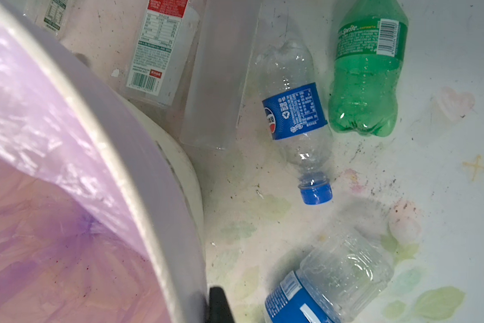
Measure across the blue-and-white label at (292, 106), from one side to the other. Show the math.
Physical span ≈ 4.1 cm
Opposite edges: (287, 91), (301, 133)
Span in the image = √((301 - 287)² + (133 - 91)²) = 44 px
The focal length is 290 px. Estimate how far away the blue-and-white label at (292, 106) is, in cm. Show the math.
Depth = focal length × physical span / span in the image = 290 × 4.1 / 44 = 27.0 cm
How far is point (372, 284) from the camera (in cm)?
29.2
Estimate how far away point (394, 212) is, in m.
0.324
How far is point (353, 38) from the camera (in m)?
0.284
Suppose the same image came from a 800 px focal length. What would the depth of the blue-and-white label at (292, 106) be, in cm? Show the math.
Depth = focal length × physical span / span in the image = 800 × 4.1 / 44 = 74.5 cm
